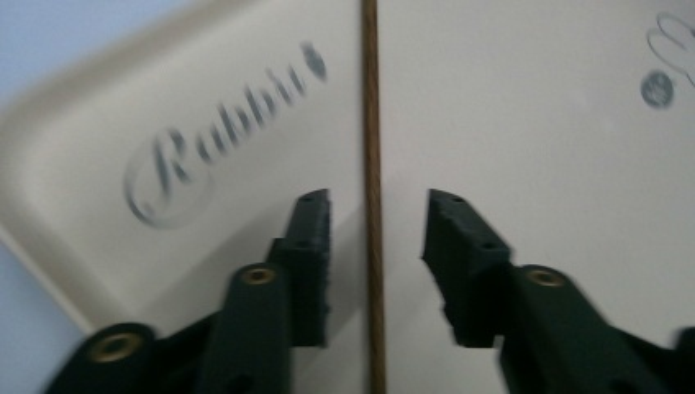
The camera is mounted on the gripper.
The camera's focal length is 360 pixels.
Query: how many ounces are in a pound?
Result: there are 16 ounces in a pound.
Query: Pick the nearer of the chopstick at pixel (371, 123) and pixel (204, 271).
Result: pixel (204, 271)
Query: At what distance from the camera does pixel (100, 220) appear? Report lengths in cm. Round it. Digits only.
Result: 12
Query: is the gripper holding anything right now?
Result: no, its jaws are open and it isn't holding anything.
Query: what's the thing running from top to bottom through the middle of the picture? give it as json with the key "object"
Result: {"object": "thin brown stick, like a chopstick"}
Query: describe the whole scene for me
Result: a dark two-fingered gripper is open above a cream tray with rounded corners and some printed lettering on it. a thin brown stick runs across the tray between the fingers, and a pale blue surface shows at the left.
